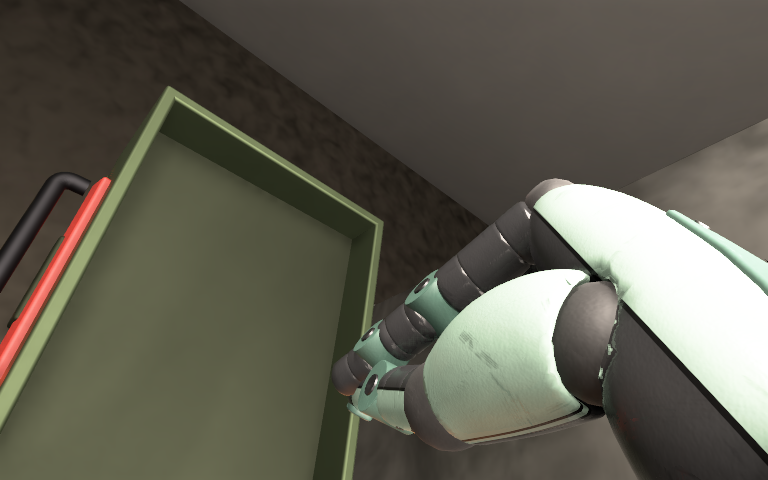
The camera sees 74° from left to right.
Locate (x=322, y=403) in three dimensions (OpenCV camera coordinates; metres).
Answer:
(-0.040, 0.107, 0.335)

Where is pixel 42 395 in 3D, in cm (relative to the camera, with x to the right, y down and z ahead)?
(-15.9, 7.2, 24.0)

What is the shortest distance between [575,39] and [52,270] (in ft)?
5.091

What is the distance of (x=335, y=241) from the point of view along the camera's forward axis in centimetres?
40.3

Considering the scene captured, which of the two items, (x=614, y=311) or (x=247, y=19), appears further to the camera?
(x=247, y=19)

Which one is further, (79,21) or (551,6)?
(551,6)

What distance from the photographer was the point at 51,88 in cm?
114.3

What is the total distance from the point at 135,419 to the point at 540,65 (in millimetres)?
1572

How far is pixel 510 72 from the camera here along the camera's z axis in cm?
160.1

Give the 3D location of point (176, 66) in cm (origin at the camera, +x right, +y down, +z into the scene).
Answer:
(-56.8, -47.5, 140.7)

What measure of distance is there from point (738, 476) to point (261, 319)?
1.001 ft

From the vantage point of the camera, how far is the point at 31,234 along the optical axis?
0.263 metres

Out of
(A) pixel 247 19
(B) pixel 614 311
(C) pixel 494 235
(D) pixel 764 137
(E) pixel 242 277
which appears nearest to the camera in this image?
(B) pixel 614 311

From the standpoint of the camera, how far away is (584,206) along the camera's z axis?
0.096 meters

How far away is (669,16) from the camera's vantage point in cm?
141.2

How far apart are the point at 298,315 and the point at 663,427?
1.014ft

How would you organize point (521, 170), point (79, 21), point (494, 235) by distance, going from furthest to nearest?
1. point (521, 170)
2. point (79, 21)
3. point (494, 235)

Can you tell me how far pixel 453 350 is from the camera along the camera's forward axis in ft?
0.294

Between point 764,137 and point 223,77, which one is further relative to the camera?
point 223,77

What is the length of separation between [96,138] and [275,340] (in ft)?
3.481

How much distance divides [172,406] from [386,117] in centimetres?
160.6

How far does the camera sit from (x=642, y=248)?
0.077 metres

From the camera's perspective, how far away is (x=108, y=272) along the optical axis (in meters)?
0.282
